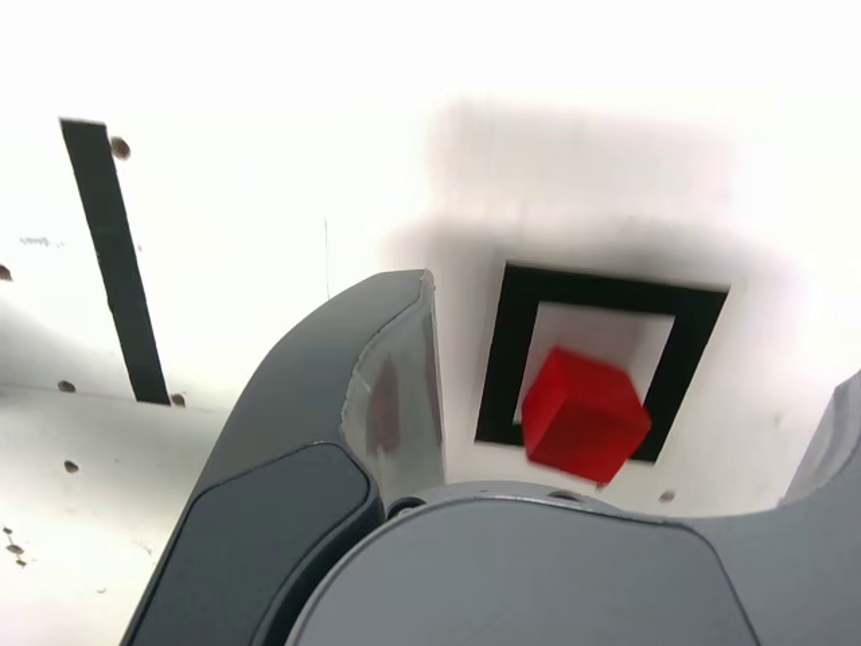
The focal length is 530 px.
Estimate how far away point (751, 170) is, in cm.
20.0
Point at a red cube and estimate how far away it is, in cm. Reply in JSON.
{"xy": [587, 420], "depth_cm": 21.9}
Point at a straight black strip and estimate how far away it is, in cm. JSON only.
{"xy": [88, 144], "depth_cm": 21.9}
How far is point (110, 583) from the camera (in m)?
0.388
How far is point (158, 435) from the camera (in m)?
0.303
